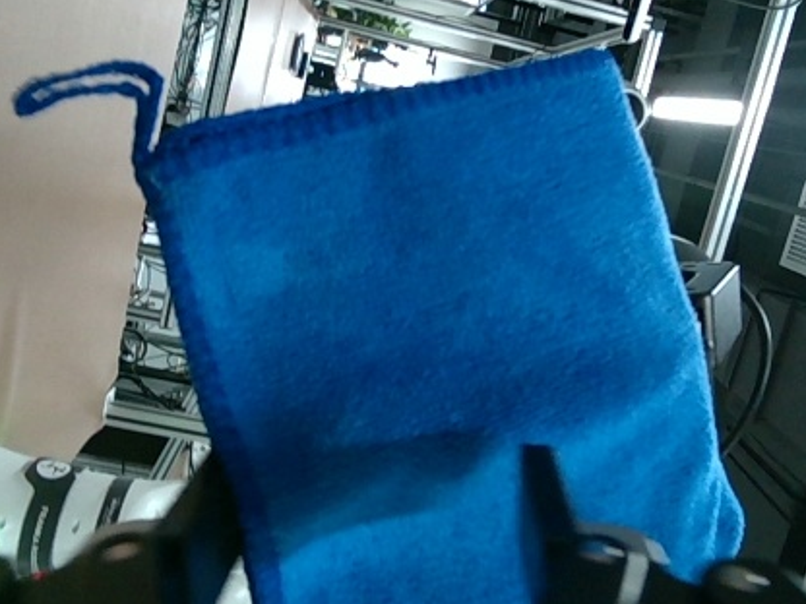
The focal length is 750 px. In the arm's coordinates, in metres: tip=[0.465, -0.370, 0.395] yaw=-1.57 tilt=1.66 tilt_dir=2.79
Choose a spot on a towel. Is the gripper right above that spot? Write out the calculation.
Towel: pixel (423, 335)
Spot straight below the gripper: left of the picture
Gap right in the picture ≈ 0.040 m
Gap up in the picture ≈ -0.010 m
Picture right, in the arm's axes = (cos(yaw), sin(yaw)) = (cos(-1.57), sin(-1.57)) = (0.001, -1.000)
Picture up, in the arm's axes = (-sin(yaw), cos(yaw)) = (1.000, 0.001)
Move = gap right × picture right + gap up × picture up = 0.040 × (0.001, -1.000) + (-0.010) × (1.000, 0.001) = (-0.010, -0.040) m
Target = tip + move = (0.465, -0.370) + (-0.010, -0.040) = (0.455, -0.410) m
Distance to move = √((-0.010)² + (-0.040)²) = 0.041 m
Lined up (within 0.02 m)? 0.041 ≥ 0.02, so no
